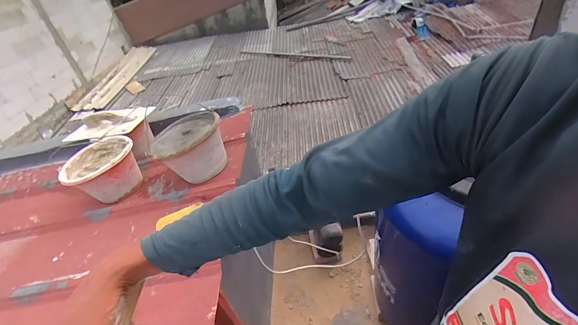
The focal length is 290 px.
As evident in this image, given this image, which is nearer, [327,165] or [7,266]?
[327,165]

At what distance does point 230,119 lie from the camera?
1203 mm

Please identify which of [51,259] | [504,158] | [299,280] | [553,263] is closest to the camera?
[553,263]

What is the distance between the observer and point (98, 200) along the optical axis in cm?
100.1

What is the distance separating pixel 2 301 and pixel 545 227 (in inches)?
44.81

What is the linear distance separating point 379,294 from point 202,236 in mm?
1238

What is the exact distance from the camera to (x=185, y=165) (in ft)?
2.87

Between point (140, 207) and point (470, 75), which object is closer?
point (470, 75)

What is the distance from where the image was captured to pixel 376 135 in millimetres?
306

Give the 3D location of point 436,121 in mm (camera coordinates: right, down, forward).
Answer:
(137, -38, 267)

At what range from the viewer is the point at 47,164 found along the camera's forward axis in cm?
135.4

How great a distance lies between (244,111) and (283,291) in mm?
930

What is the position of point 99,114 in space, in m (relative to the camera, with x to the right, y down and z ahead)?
(-0.749, -0.189, 1.138)

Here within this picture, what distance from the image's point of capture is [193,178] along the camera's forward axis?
36.96 inches

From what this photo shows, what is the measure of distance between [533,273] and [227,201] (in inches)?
11.85

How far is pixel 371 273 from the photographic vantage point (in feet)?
4.81

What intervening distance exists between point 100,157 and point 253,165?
0.67 meters

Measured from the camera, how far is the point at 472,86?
24.6 centimetres

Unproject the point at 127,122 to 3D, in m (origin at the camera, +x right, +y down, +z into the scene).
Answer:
(-0.624, -0.154, 1.109)

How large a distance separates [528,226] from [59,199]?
54.21 inches

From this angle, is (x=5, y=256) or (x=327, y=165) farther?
(x=5, y=256)

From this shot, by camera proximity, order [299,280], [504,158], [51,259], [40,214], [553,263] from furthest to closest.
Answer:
[299,280] → [40,214] → [51,259] → [504,158] → [553,263]

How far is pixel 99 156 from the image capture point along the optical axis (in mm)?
1029
